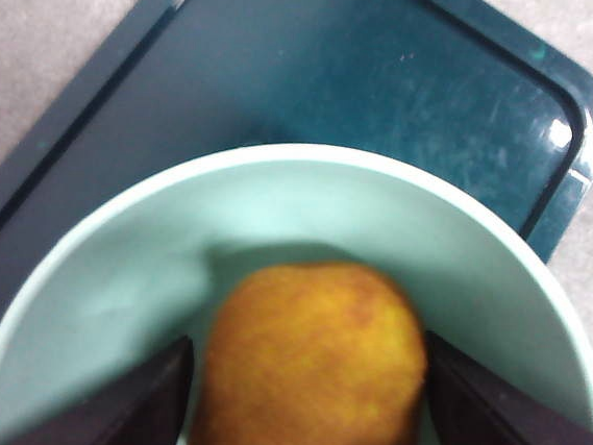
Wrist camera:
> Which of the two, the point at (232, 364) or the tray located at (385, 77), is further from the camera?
The tray located at (385, 77).
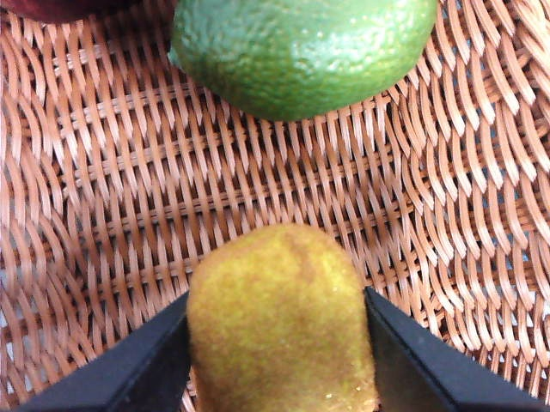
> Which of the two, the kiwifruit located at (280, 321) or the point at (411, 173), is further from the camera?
The point at (411, 173).
